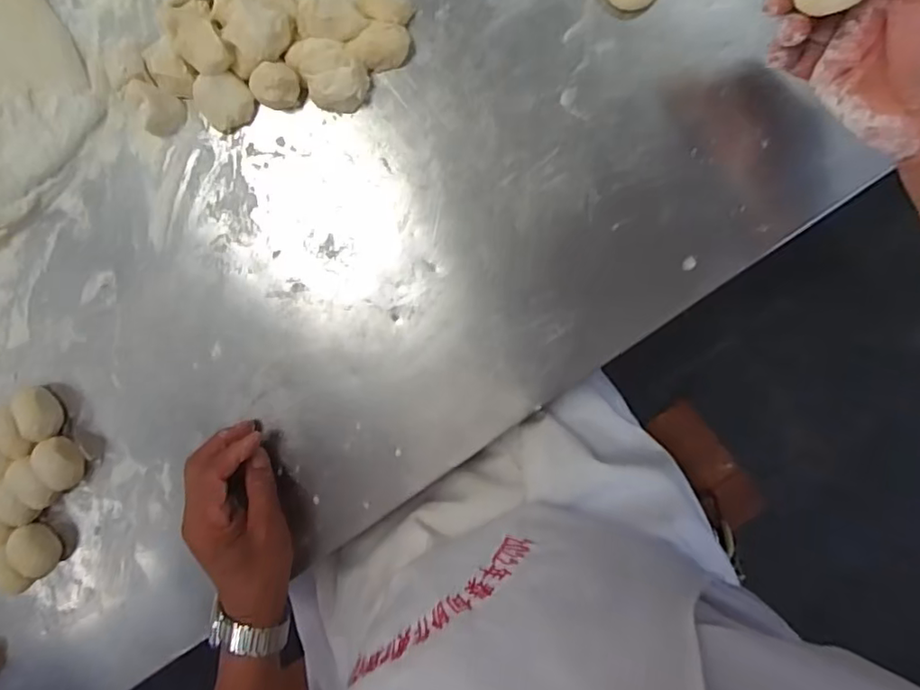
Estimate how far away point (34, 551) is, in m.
0.515
